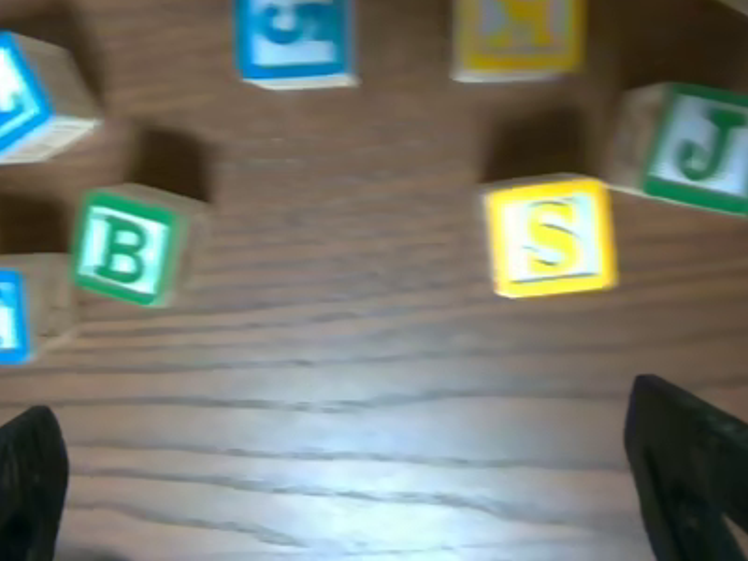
If the camera image were flipped horizontally, on which side of the yellow cube located at (550, 236) would the green-topped cube located at (696, 144) appear, right or left? Left
In standard image coordinates, is the x value of the green-topped cube located at (696, 144) less than half the image width? No
Are both of these false from the camera's view: 'the yellow cube located at (550, 236) is right of the gripper' and 'the gripper is left of the yellow cube located at (550, 236)'? No
